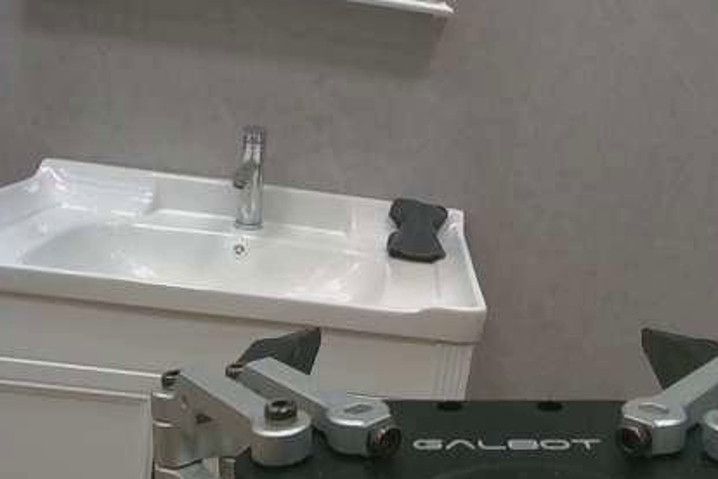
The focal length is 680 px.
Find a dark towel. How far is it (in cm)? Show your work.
Position in the image: (417, 229)
Opposite edges: (395, 229), (440, 231)
Apparent span = √((440 - 395)² + (231 - 229)²) = 45 px
Real span ≈ 8.2 cm
Depth = focal length · real span / apparent span = 680 · 8.2 / 45 = 123.9 cm
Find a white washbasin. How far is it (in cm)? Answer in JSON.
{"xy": [7, 219], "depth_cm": 108.3}
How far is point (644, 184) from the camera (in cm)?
137.3
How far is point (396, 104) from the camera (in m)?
1.309
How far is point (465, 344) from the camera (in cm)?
94.8
